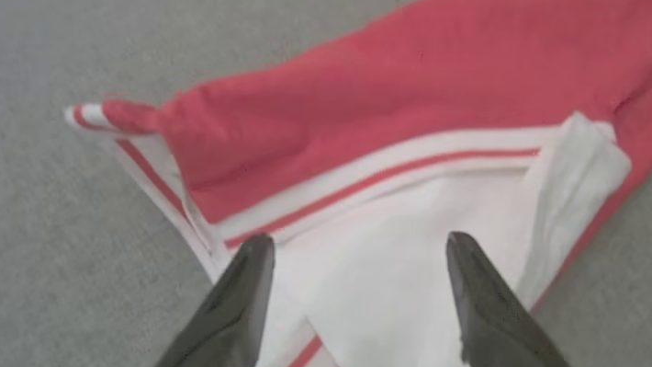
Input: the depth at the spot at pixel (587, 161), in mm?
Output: 188 millimetres
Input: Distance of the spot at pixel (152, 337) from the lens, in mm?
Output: 168 millimetres
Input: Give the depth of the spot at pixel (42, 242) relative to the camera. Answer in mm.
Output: 191 millimetres
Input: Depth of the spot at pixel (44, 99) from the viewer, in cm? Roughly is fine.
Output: 23 centimetres
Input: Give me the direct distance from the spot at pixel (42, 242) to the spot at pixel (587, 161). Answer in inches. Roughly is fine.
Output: 9 inches
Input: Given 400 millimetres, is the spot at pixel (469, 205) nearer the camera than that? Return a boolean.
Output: true
